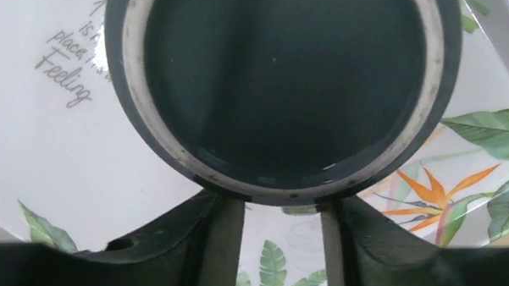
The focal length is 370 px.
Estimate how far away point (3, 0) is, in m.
0.159
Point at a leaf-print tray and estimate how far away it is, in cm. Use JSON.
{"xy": [52, 178], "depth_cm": 20.2}
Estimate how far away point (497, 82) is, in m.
0.177
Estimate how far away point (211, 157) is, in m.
0.092
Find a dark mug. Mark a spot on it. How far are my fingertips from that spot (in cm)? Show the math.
Where the fingertips would meet: pixel (282, 172), depth ≈ 14.8 cm
Dark mug: pixel (282, 20), depth ≈ 8.0 cm
Ahead = object depth − fingertip depth = 8.0 − 14.8 = -6.8 cm
Right of the fingertips ≈ 0.4 cm
Down from the fingertips ≈ -4.4 cm
Straight-line distance = √(ahead² + right² + down²) = √((-6.8)² + 0.4² + (-4.4)²) = 8.1 cm
